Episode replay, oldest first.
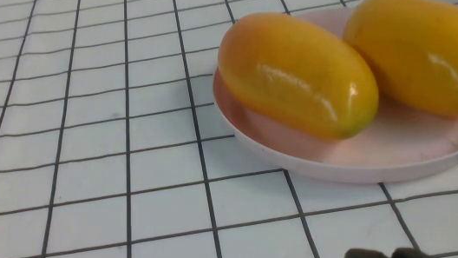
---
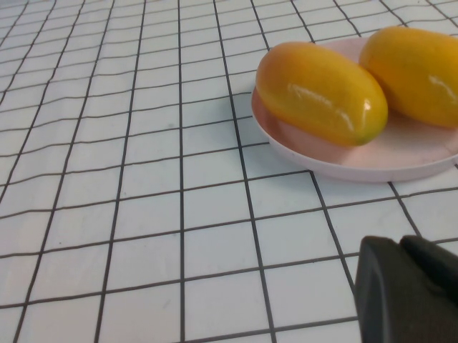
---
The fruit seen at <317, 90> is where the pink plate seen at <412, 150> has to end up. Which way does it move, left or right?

left

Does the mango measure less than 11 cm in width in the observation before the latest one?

yep

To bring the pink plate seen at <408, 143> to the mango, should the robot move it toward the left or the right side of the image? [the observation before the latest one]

left

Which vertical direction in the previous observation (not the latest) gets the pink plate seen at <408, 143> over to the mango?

up

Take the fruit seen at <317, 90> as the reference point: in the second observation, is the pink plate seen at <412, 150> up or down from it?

down

